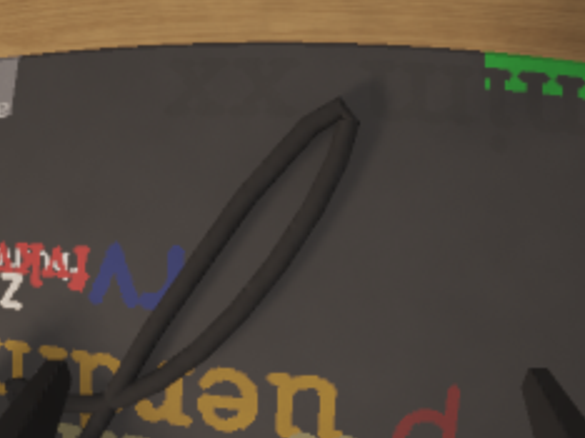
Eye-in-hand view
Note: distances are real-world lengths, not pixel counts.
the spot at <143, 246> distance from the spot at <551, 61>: 5.5 inches.
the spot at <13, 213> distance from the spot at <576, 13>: 32.4 inches.
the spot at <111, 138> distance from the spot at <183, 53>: 1.4 inches.
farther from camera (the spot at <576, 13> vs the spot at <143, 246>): The spot at <576, 13>.
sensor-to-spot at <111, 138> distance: 6.9 inches.
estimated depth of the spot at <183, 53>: 6.8 inches.
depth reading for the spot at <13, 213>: 7.1 inches.
